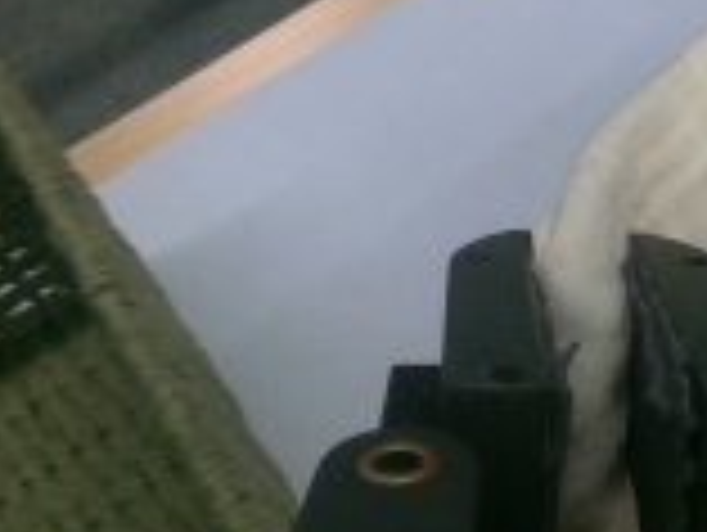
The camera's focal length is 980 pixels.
How far away does point (294, 394) sit from the point where this was shot? A rough figure will do. Answer: around 32 centimeters
How far away does point (348, 78) sit from the point where this was shot? A rough figure will do. Answer: around 39 centimeters
How far away does point (394, 60) sit from the point where this was shot? A rough figure will do. Answer: around 39 centimeters
How far away does point (231, 42) sit from the point where this was shot? A rough figure will do. Answer: around 140 centimeters
How far away does point (367, 133) sit from the point where this was shot? A rough figure will do. Answer: around 37 centimeters
How far away does point (173, 295) sit from the point where this was shot? A rough figure will do. Answer: around 35 centimeters
